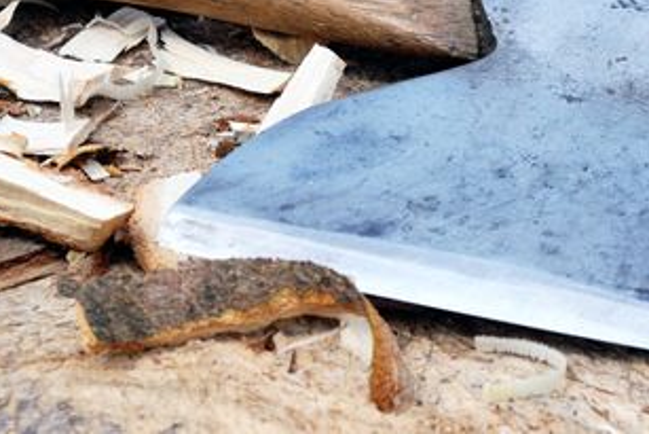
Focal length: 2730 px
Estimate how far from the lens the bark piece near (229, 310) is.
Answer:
68.5 cm
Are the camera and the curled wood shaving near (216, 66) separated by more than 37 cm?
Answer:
Yes
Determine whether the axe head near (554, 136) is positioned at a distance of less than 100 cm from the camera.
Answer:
Yes
